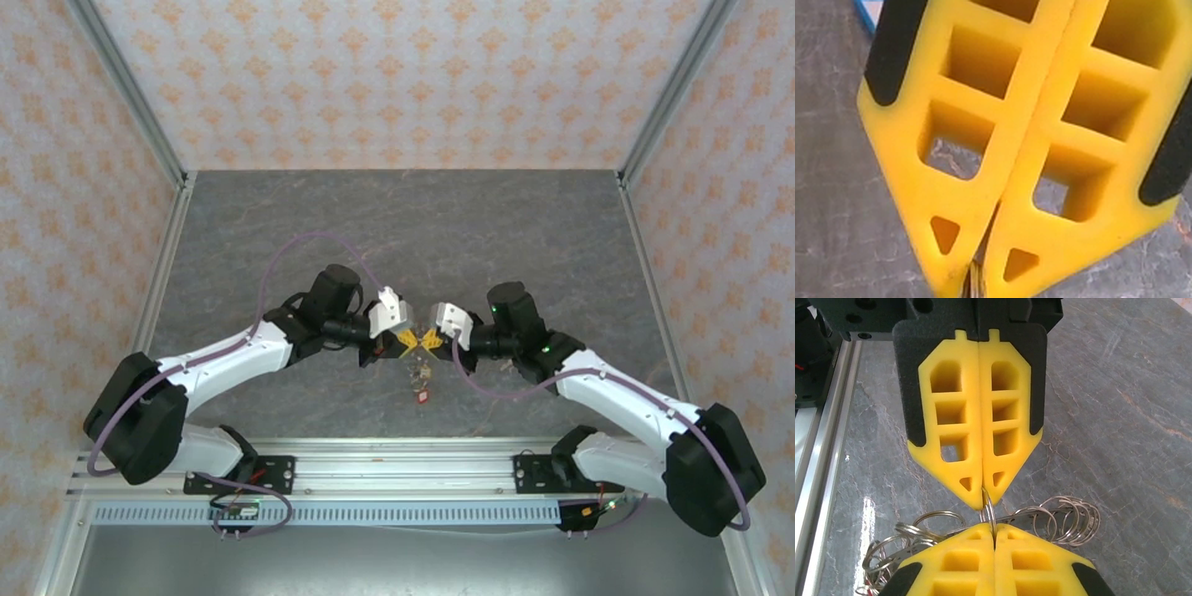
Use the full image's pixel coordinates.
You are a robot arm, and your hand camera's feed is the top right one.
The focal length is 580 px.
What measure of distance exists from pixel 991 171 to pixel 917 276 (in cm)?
17.8

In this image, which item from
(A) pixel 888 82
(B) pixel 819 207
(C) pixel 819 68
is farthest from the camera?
(C) pixel 819 68

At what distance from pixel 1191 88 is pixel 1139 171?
0.014 meters

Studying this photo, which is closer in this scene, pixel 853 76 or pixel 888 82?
pixel 888 82

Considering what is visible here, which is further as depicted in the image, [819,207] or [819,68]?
[819,68]

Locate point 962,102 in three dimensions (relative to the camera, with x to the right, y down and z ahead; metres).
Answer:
(-0.005, -0.007, 0.085)

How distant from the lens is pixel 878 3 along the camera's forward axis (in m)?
0.349

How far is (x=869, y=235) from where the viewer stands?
0.261 m

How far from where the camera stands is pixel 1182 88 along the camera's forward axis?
0.273 feet

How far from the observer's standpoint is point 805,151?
283 mm

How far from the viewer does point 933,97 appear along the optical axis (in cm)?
8.5

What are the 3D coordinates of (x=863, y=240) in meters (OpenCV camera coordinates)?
(-0.059, 0.042, 0.259)

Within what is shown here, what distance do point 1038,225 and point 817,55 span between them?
0.866 feet

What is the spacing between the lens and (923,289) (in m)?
0.250

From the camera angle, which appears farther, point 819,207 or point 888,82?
point 819,207

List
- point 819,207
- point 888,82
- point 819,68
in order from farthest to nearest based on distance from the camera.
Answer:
1. point 819,68
2. point 819,207
3. point 888,82

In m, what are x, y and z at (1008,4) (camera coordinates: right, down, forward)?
(0.002, -0.023, 0.094)

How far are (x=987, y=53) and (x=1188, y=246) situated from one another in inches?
9.00

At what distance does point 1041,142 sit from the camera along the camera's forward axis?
86 mm

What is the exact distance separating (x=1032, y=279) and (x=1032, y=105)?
0.027 meters

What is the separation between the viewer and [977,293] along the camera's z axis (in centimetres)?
9.0

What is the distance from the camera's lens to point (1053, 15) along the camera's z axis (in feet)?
0.270

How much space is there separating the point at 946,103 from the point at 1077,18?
2.2 cm
